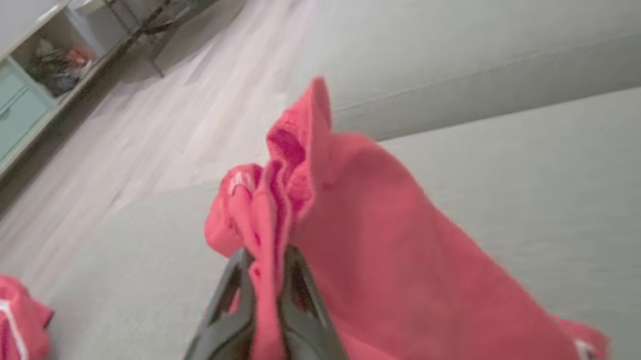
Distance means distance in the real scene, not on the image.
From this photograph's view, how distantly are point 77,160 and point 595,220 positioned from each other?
6.876ft

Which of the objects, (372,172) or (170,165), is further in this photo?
(170,165)

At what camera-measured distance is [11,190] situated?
2049 millimetres

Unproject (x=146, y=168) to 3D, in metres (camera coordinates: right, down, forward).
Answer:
(-0.635, -0.043, 1.477)

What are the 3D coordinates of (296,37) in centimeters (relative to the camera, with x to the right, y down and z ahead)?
(-10.1, -55.5, 171.6)

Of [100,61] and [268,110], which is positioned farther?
[100,61]

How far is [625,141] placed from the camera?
0.290 meters

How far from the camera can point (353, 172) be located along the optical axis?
12.9 centimetres

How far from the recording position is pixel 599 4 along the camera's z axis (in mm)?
460

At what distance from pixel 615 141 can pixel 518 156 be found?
54 mm

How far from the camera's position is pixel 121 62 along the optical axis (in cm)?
281.4

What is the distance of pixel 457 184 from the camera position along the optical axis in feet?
1.039

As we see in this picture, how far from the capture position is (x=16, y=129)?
193.0 centimetres

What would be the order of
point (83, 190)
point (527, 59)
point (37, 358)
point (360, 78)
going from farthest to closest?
point (83, 190) → point (360, 78) → point (527, 59) → point (37, 358)

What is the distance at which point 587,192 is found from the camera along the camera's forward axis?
0.880 feet

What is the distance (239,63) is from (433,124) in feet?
4.700

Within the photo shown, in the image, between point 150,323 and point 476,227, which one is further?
point 150,323

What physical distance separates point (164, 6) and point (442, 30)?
3126mm

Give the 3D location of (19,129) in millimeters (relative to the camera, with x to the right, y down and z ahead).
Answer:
(-1504, -263, 1944)

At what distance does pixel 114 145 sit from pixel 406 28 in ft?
5.274

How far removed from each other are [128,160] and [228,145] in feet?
1.780

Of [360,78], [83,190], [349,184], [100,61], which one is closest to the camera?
[349,184]

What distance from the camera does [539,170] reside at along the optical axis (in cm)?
29.8
